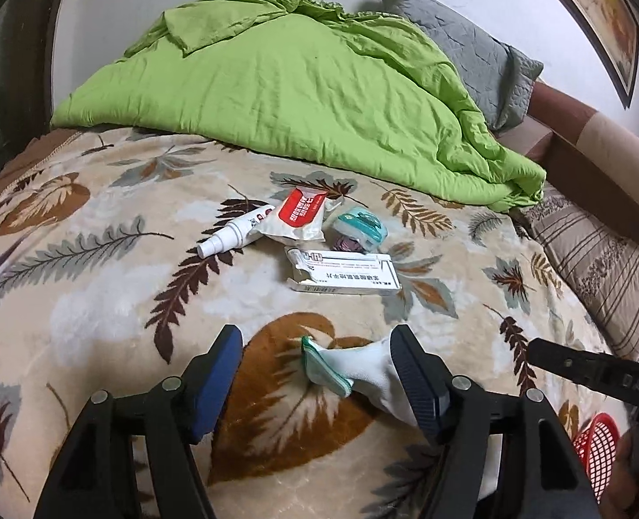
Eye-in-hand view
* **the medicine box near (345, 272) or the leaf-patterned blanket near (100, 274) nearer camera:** leaf-patterned blanket
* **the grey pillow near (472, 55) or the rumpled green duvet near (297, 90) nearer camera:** rumpled green duvet
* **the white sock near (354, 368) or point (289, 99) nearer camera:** white sock near (354, 368)
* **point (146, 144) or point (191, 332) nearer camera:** point (191, 332)
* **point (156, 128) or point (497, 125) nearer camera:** point (156, 128)
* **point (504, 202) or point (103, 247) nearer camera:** point (103, 247)
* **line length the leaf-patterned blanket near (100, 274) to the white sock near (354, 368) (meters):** 0.230
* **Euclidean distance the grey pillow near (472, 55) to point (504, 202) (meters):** 0.525
